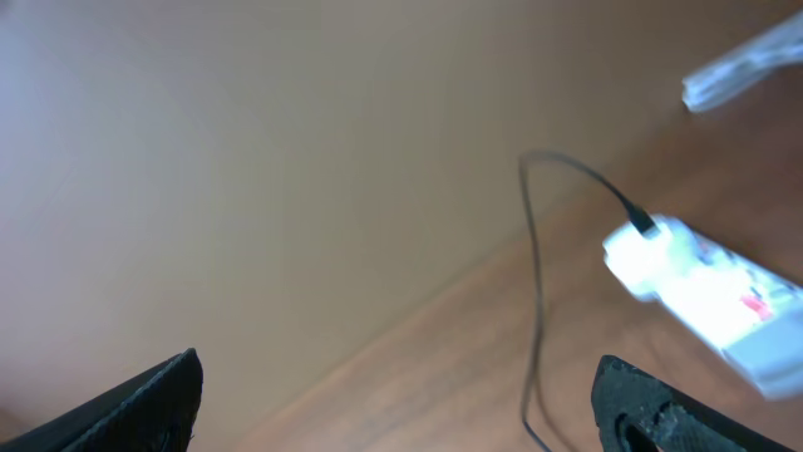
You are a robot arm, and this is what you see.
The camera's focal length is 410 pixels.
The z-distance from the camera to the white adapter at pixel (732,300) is 293 mm.
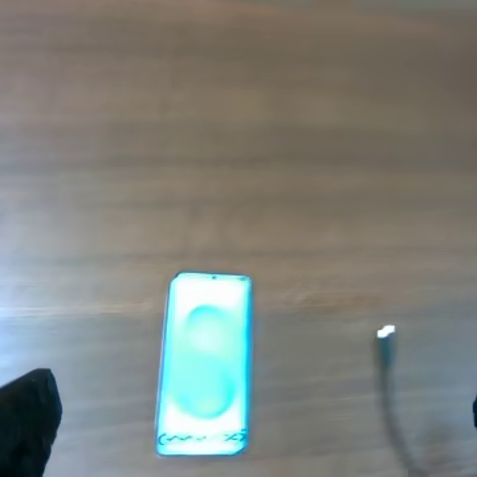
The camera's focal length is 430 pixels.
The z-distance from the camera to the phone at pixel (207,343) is 366 mm.
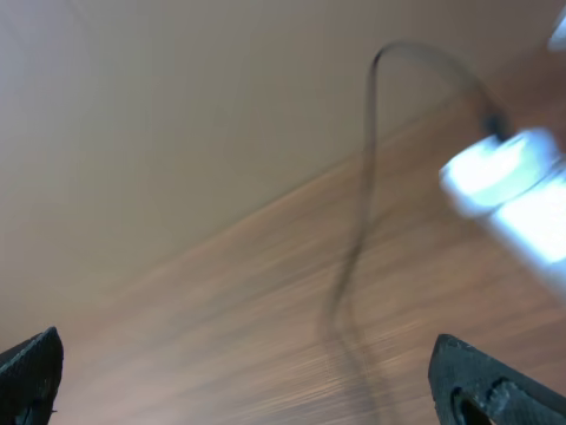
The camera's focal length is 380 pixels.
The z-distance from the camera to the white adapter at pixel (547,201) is 275 mm.
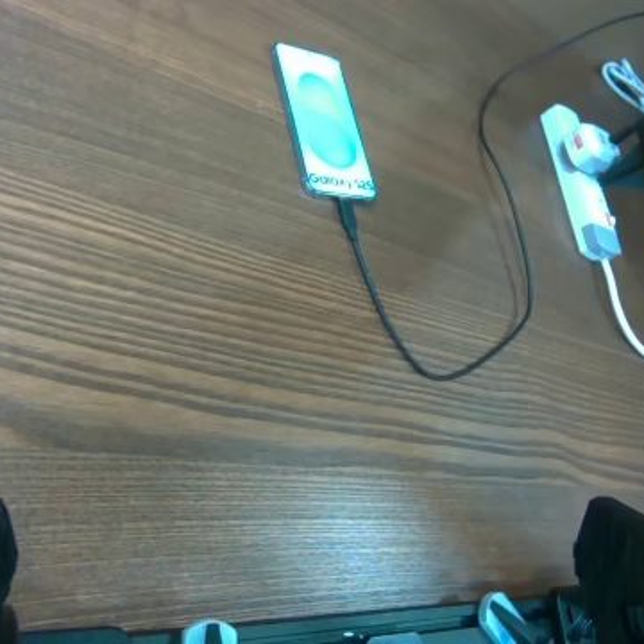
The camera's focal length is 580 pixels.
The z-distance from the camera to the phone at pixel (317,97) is 484 mm.
